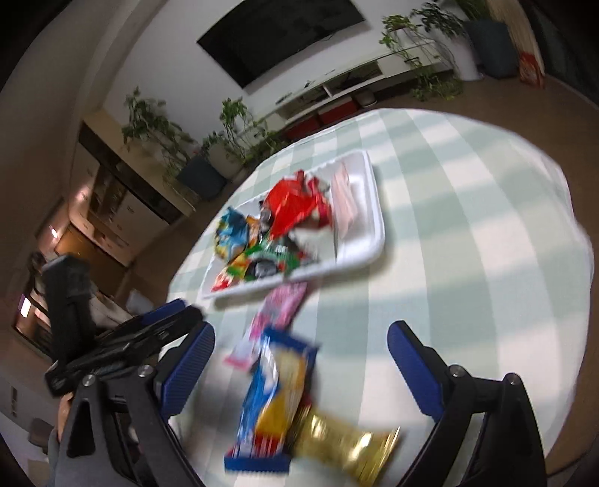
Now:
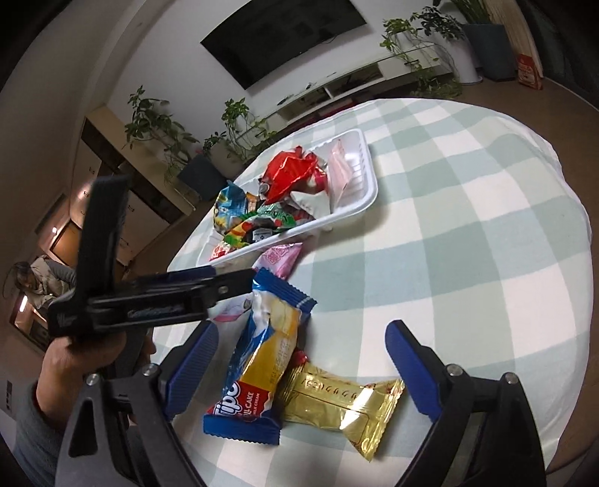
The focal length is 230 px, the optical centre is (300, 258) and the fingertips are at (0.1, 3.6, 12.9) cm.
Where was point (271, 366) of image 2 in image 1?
[282, 415]
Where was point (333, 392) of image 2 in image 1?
[337, 434]
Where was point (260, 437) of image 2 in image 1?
[272, 467]
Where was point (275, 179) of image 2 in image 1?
[277, 215]
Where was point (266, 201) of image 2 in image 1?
[268, 235]
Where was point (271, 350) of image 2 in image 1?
[281, 401]
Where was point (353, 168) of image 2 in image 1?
[359, 202]
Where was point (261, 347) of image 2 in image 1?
[272, 400]
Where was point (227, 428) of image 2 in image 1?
[244, 464]
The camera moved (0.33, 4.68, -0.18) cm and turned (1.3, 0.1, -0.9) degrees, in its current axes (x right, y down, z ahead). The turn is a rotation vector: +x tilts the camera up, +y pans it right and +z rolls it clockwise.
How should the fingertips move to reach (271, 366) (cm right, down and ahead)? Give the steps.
In image 1: (282, 415)
Lens distortion: too large to triangulate
Depth by eye ≈ 13.7 cm
Right of the camera ≈ -1.8 cm
Down from the camera ≈ 7.0 cm
Offset = (right, down, depth) - fingertips = (-1.8, 7.0, 13.7) - (0.1, 3.6, 12.9) = (-1.9, 3.4, 0.8) cm
Would the fingertips close on that exact spot? no
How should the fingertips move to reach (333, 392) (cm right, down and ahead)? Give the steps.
In image 1: (337, 434)
Lens distortion: too large to triangulate
Depth by eye ≈ 12.2 cm
Right of the camera ≈ 2.0 cm
Down from the camera ≈ 8.1 cm
Offset = (right, down, depth) - fingertips = (2.0, 8.1, 12.2) - (0.1, 3.6, 12.9) = (1.9, 4.5, -0.7) cm
Would the fingertips close on that exact spot? no
